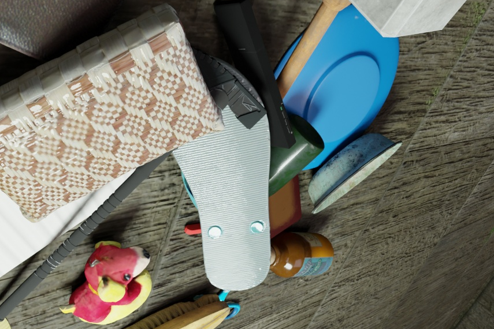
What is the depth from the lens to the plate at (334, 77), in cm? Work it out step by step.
Edge pixels: (389, 37), (305, 168)
True size parallel to the image plane ≈ 19.1 cm
Apparent size = √((389 − 305)² + (168 − 37)²) = 156 px
Focal length ≈ 530 px
Distance from the camera = focal length × true size / apparent size = 530 × 19.1 / 156 = 64.9 cm
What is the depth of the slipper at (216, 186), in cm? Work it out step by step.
Edge pixels: (222, 60), (221, 288)
True size parallel to the image plane ≈ 23.4 cm
Apparent size = √((222 − 221)² + (288 − 60)²) = 228 px
Distance from the camera = focal length × true size / apparent size = 530 × 23.4 / 228 = 54.4 cm
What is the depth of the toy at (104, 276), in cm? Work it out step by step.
Edge pixels: (136, 246), (91, 323)
True size parallel to the image plane ≈ 9.7 cm
Apparent size = √((136 − 91)² + (323 − 246)²) = 89 px
Distance from the camera = focal length × true size / apparent size = 530 × 9.7 / 89 = 57.8 cm
